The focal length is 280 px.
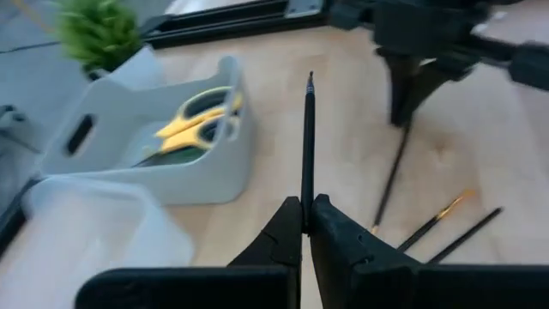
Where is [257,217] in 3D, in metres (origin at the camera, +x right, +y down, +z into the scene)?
(-0.018, 0.055, 0.257)

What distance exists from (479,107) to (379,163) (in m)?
0.110

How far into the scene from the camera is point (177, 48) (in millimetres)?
482

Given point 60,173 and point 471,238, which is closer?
point 471,238

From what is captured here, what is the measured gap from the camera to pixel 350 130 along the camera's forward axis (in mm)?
285

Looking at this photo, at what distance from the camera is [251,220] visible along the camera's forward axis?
0.257 m

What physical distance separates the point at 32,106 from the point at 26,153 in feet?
1.773

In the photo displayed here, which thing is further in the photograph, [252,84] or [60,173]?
[252,84]

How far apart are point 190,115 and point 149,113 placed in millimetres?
93

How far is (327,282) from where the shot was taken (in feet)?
0.255

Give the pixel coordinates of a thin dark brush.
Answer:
(306, 147)

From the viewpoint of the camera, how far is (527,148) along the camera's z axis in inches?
8.89

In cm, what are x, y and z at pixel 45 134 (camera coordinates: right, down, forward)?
(-156.4, -15.6, 185.3)

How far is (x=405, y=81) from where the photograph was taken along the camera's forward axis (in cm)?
23.8

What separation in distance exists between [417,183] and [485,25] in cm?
22.4

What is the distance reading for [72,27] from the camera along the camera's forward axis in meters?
0.323

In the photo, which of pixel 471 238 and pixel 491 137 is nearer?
pixel 471 238

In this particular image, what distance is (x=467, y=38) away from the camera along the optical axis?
7.66 inches
